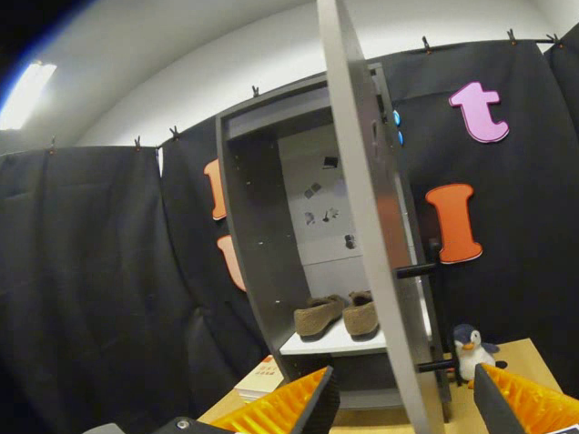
- the surface at (x=471, y=130) z distance from camera: 797 millimeters.
- camera-to-small penguin plush located at (x=473, y=348) distance: 555 millimeters.
- measured depth of the grey shoe cabinet located at (x=265, y=237): 725 millimeters.
- spatial distance the white shelf located at (x=329, y=344) to the small penguin plush located at (x=473, y=348): 367 millimeters.
